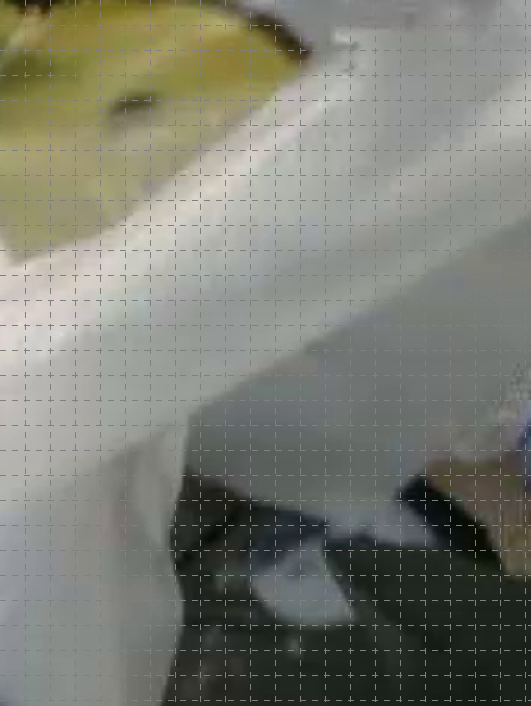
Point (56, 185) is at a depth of 0.188 m.
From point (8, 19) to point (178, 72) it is 0.034 m.
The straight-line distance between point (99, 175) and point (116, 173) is 0.003 m.
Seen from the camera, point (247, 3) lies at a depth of 0.194 m.
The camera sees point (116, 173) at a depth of 0.191 m.
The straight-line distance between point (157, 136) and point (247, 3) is 0.040 m.
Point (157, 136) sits 0.192 m from the camera.
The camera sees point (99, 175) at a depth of 0.190 m.
